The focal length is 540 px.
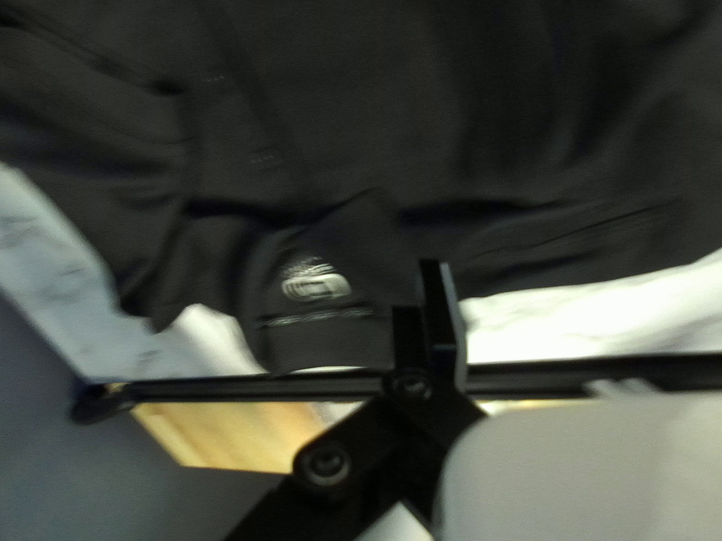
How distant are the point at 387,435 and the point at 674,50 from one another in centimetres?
20.2

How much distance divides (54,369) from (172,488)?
225 millimetres

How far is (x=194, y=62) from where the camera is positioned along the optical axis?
0.293m

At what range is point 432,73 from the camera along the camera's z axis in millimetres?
251

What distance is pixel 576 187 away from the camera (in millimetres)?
259

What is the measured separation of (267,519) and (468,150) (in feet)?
0.716

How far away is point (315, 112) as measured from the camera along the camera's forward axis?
0.941 feet

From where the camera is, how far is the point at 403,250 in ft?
1.048

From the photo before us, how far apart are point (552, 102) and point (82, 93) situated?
0.278 m

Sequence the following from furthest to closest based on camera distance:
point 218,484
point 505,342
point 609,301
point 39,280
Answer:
1. point 218,484
2. point 39,280
3. point 505,342
4. point 609,301

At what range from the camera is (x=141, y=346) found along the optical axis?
0.529 m

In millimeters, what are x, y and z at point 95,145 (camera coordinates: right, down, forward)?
(-176, -83, 366)

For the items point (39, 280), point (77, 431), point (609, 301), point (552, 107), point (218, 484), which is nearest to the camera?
point (552, 107)

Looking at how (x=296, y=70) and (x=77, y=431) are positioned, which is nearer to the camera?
(x=296, y=70)

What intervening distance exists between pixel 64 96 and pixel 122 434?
47.0 cm

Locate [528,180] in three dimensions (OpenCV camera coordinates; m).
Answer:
(0.082, -0.044, 0.263)

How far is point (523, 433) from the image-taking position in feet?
0.237

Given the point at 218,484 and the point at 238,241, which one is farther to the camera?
the point at 218,484

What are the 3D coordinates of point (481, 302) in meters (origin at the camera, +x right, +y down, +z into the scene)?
(0.075, 0.020, 0.335)

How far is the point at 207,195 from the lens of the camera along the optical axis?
353 millimetres

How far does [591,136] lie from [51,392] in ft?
2.044

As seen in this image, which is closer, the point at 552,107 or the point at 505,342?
the point at 552,107

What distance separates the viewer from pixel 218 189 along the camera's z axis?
34.6 centimetres
